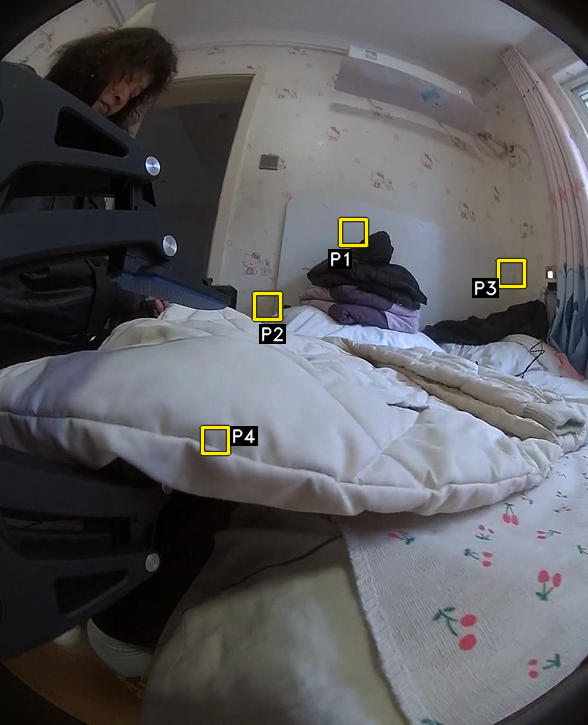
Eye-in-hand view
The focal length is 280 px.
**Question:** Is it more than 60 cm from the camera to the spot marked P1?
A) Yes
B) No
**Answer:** A) Yes

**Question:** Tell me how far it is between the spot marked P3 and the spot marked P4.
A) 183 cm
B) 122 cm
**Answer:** A) 183 cm

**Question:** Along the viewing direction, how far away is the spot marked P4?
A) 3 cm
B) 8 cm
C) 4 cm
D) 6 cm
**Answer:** B) 8 cm

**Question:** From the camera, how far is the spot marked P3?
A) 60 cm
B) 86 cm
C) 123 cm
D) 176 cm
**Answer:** C) 123 cm

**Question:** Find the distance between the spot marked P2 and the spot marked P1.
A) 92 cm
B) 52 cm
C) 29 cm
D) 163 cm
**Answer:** B) 52 cm

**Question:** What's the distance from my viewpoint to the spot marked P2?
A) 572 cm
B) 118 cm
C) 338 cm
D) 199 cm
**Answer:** B) 118 cm

